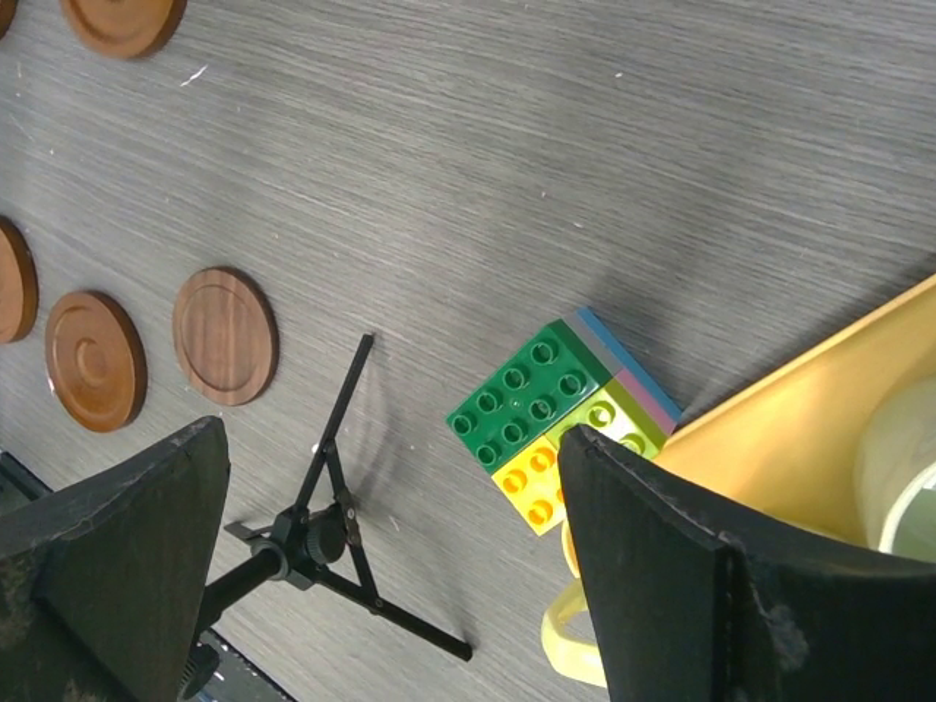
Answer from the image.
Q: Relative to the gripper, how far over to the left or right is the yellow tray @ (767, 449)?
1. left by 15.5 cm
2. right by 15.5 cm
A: 2.
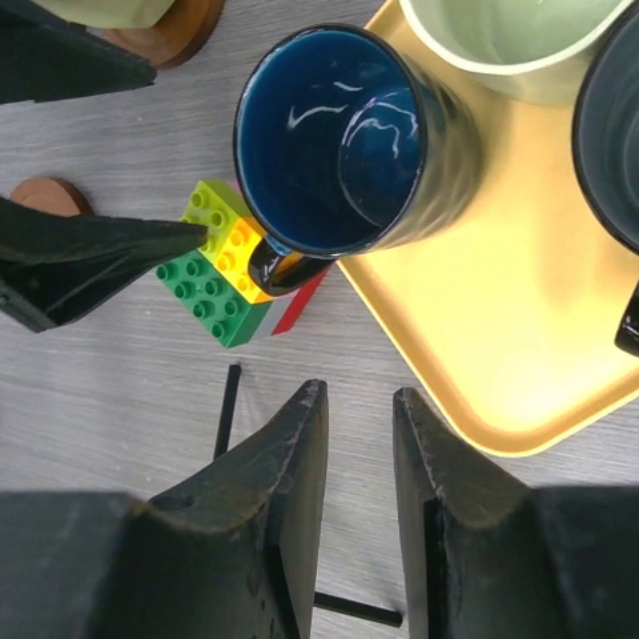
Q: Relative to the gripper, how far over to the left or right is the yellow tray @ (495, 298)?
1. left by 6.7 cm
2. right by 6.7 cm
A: 2.
